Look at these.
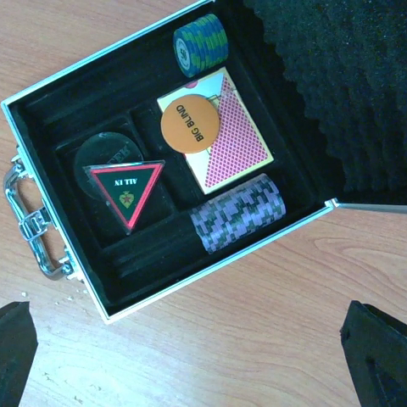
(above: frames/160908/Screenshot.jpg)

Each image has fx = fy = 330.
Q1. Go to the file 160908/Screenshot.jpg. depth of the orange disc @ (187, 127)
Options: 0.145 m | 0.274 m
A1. 0.274 m

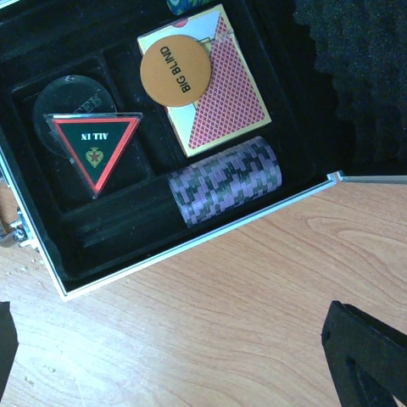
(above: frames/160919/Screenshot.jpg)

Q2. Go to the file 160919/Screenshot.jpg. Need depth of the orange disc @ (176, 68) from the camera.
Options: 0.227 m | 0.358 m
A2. 0.227 m

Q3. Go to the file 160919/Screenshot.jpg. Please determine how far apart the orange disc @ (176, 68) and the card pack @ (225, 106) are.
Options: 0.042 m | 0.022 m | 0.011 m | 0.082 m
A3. 0.042 m

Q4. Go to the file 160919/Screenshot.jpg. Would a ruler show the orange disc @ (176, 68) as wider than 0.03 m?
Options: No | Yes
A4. Yes

